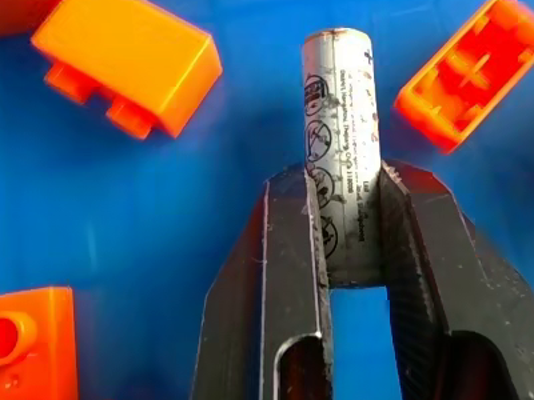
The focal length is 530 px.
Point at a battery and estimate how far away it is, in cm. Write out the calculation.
Position in the image: (341, 114)
Endpoints: (338, 28), (348, 286)
Apparent size = sqrt((348 - 338)^2 + (286 - 28)^2) = 258 px
True size: about 4.7 cm
Distance from the camera = focal length * true size / apparent size = 530 * 4.7 / 258 = 9.7 cm
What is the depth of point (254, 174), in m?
0.12
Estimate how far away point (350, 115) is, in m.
0.10
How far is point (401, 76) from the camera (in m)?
0.12
